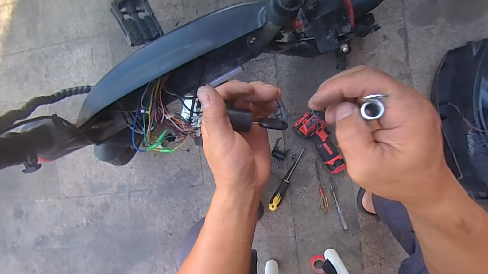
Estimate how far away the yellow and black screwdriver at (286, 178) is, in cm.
75.1
